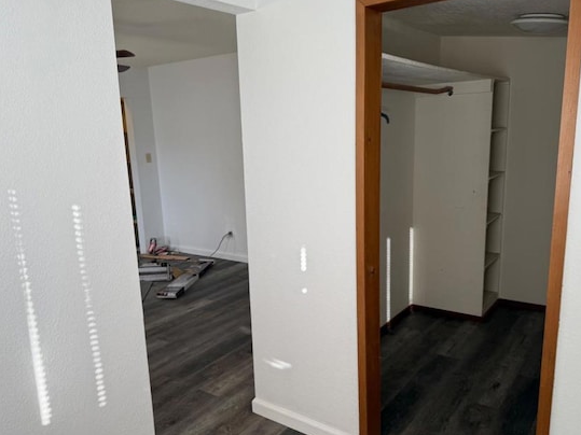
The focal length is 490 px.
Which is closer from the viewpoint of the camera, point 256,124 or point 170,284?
point 256,124

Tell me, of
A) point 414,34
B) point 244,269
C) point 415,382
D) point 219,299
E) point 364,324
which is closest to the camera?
point 364,324

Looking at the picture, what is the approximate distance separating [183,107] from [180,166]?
0.76 meters

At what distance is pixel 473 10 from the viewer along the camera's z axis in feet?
9.66

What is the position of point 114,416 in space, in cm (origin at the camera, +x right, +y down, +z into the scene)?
(-66, 75, 182)

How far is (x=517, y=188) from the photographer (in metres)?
4.13

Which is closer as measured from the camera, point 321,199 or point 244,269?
point 321,199

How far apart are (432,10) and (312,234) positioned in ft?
5.54

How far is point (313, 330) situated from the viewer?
7.97 ft

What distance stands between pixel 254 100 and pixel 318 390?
149cm

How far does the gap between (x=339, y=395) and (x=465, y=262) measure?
6.57 ft

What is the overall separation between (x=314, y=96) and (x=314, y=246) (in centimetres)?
69

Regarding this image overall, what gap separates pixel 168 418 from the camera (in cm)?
273

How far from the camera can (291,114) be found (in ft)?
7.48

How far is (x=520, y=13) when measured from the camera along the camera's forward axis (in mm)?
2983

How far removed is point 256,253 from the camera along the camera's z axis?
8.43ft

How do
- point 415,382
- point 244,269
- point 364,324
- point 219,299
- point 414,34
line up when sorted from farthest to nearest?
point 244,269
point 219,299
point 414,34
point 415,382
point 364,324

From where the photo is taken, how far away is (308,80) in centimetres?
220

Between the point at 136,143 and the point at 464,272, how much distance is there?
445 centimetres

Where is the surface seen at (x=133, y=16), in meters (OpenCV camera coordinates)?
(-1.12, -1.43, 3.52)

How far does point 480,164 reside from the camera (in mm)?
3785

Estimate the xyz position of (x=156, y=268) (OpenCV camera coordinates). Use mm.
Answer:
(-1480, 569, 5405)

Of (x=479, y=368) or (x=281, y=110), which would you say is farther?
(x=479, y=368)
